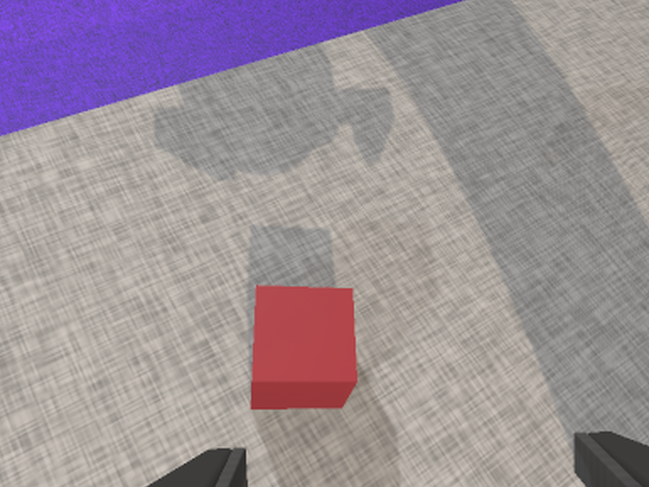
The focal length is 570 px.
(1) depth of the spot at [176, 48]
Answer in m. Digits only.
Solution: 1.20
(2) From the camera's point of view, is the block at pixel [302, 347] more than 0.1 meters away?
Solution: Yep
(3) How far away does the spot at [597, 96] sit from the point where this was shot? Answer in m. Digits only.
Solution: 0.36
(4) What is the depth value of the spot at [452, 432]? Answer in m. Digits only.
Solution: 0.24
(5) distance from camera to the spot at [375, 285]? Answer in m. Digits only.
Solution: 0.27
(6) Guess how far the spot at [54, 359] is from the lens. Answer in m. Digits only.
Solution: 0.23
